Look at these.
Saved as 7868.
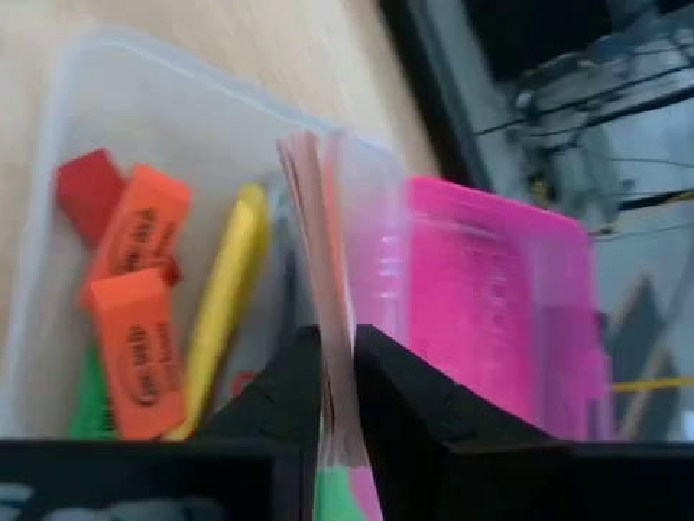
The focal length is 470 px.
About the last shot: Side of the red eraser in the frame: left.
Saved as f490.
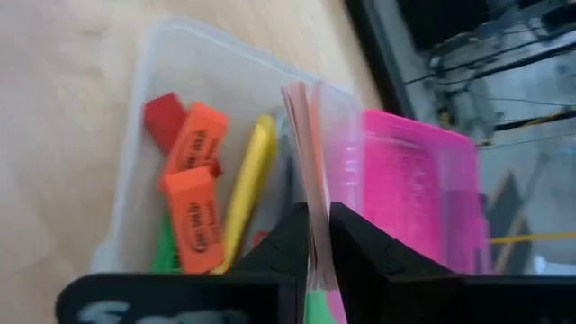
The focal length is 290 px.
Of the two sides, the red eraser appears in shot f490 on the left.
